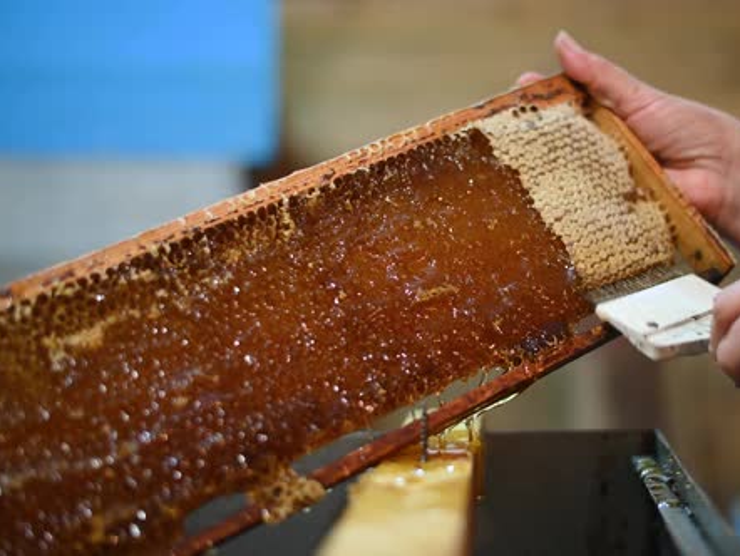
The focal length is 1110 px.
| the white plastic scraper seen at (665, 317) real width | 0.048 meters |
